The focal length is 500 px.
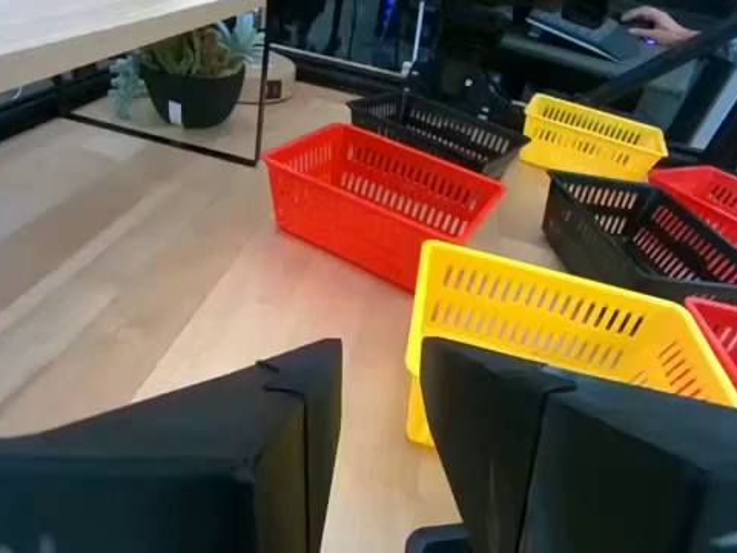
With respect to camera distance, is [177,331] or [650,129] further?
[650,129]

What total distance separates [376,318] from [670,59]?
70.6 centimetres

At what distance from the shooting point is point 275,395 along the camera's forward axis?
0.063 m

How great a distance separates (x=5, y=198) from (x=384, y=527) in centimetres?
34.5

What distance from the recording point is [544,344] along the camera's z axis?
1.035 ft

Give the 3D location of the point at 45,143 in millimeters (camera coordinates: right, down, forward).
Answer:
(-294, -121, 430)

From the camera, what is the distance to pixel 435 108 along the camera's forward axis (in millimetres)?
575

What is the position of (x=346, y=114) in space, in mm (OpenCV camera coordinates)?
(-30, -213, 654)

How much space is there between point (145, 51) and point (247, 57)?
0.109 metres

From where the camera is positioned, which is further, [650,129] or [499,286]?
[650,129]

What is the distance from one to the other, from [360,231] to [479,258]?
0.290 feet

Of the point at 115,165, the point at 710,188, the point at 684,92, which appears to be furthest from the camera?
the point at 684,92

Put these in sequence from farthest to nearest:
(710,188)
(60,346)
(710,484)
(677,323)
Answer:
(710,188)
(677,323)
(60,346)
(710,484)

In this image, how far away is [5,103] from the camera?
17.54 inches

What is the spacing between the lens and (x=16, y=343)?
0.240 metres

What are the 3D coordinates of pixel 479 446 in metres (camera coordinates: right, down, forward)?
(0.017, 0.027, 0.080)

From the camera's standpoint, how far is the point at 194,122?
507 mm

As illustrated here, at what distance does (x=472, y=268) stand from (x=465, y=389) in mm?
220

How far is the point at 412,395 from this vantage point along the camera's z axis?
23.0cm

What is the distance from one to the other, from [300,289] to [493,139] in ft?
1.048

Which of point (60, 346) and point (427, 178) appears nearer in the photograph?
point (60, 346)

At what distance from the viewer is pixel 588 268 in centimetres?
38.7

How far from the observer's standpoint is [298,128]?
1.912 ft
